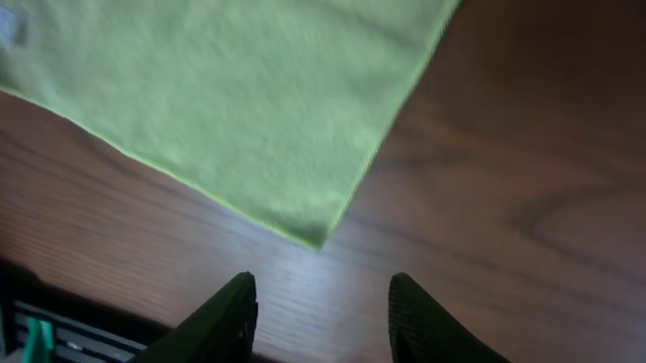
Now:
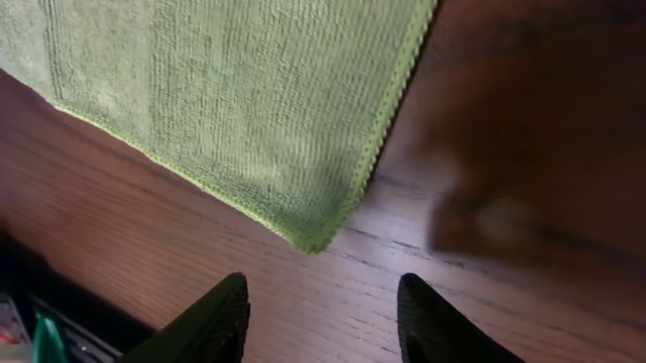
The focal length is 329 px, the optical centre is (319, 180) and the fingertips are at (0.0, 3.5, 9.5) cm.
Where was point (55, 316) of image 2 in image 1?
[50, 318]
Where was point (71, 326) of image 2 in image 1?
[70, 325]
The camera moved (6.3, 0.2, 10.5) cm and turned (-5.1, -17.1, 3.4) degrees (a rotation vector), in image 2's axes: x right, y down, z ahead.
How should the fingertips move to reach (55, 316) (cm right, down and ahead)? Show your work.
Same point in image 1: (50, 318)
Lens distortion: small
Corrected for the turn = (50, 318) rotated by (5.1, 17.1, -3.4) degrees = (196, 276)
Shift in x = 196 - 55 = 141 px
Pixels from centre = 196 - 319 = -123 px
Depth = (focal length * move right - pixels from centre * move ahead) / shift = (329 * 6.3 - (-123) * 10.5) / 141 = (2072.7 - (-1291.5)) / 141 = 3364.2 / 141 = 23.9 cm
Right of the camera ~ -19.5 cm
Down from the camera ~ 10.0 cm
From the fingertips = (right, down, depth) - fingertips = (-19.5, 10.0, 23.9) - (0.0, 3.5, 9.5) = (-19.5, 6.5, 14.4) cm
Between the fingers? no
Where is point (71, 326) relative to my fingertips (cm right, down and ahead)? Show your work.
Same point in image 1: (70, 325)
Lens distortion: small
Corrected for the turn = (70, 325) rotated by (5.1, 17.1, -3.4) degrees = (210, 282)
Shift in x = 210 - 71 = 139 px
Pixels from centre = 210 - 319 = -109 px
Depth = (focal length * move right - pixels from centre * move ahead) / shift = (329 * 6.3 - (-109) * 10.5) / 139 = (2072.7 - (-1144.5)) / 139 = 3217.2 / 139 = 23.1 cm
Right of the camera ~ -17.7 cm
Down from the camera ~ 10.4 cm
From the fingertips = (right, down, depth) - fingertips = (-17.7, 10.4, 23.1) - (0.0, 3.5, 9.5) = (-17.7, 6.9, 13.6) cm
Between the fingers? no
